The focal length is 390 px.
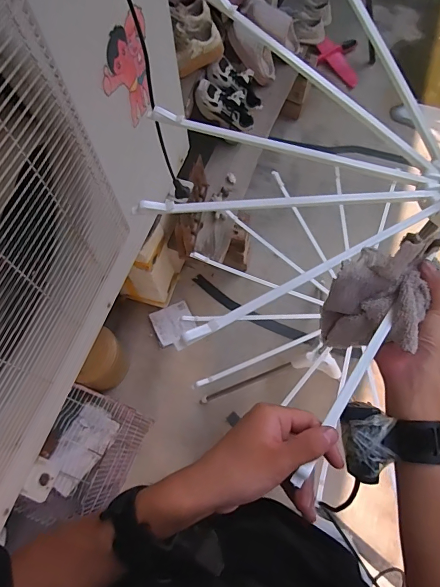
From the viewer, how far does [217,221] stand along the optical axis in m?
1.352

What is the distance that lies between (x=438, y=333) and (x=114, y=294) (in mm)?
546

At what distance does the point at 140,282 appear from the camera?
1455 mm

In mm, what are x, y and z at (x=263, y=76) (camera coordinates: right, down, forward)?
(177, -887, 1582)

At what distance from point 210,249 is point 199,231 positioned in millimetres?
75

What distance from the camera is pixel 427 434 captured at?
0.343 metres

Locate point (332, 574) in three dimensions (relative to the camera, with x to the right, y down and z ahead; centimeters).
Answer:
(13.5, 33.5, 46.3)

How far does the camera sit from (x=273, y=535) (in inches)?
17.24

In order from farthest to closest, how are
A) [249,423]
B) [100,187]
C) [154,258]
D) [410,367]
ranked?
[154,258]
[100,187]
[410,367]
[249,423]

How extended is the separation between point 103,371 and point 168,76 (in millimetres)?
886

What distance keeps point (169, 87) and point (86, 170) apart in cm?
29.1

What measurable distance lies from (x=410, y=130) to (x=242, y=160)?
1.044m

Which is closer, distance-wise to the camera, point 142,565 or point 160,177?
point 142,565

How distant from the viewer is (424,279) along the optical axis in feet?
1.216

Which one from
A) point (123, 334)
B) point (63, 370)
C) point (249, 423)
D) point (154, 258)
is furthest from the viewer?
point (123, 334)

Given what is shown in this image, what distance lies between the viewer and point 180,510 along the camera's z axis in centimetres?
29.0

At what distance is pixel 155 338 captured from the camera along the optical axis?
59.63 inches

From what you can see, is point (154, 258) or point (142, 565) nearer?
point (142, 565)

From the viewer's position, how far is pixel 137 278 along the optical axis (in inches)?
56.86

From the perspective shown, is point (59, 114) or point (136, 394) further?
point (136, 394)

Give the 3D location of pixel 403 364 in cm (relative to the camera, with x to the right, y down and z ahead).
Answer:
(17.6, 6.8, 37.2)

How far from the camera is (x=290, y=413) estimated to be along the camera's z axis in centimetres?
32.4

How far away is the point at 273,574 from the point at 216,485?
0.659 ft
